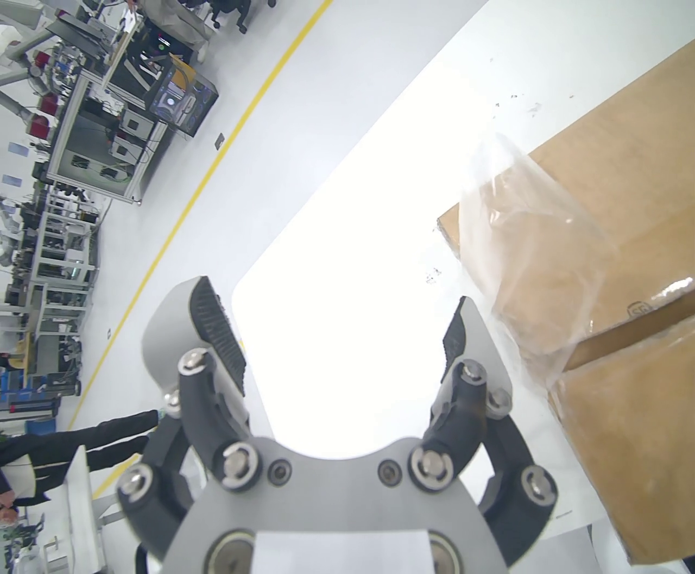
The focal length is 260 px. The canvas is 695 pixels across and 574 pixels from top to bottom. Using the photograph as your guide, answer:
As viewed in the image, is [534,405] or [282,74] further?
[282,74]

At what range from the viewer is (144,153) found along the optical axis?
2.62 meters

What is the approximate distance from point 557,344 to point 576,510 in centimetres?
25.7

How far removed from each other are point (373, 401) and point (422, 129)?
0.42 m

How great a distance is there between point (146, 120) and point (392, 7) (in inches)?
99.49

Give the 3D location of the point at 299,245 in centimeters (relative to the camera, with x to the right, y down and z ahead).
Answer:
(-7.5, -8.4, 51.1)

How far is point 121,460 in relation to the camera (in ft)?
5.58

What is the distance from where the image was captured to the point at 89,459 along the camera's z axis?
1494 millimetres

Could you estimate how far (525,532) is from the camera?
0.187ft

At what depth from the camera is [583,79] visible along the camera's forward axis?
27.7 cm

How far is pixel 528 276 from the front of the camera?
0.15 metres

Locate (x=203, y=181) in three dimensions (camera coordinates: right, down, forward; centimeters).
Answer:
(-111.9, -88.7, 210.4)

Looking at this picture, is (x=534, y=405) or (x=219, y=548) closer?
(x=219, y=548)

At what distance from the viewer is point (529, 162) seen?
0.540ft

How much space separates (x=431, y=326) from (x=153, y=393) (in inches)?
102.25

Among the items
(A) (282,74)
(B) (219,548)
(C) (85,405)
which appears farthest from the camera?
(C) (85,405)

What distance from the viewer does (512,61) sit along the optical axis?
32.6 cm
